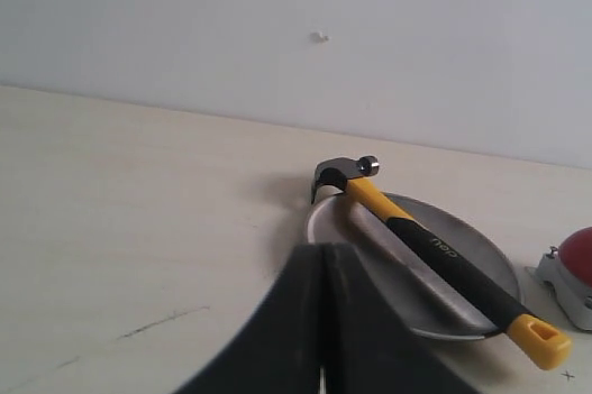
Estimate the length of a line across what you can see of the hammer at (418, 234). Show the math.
True size ≈ 28.0 cm
Opposite edges: (320, 163), (571, 344)
Size in pixels = √((571 − 320)² + (344 − 163)²) = 309 px
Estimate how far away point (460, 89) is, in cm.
72.6
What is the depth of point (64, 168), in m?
0.513
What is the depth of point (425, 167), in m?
0.707
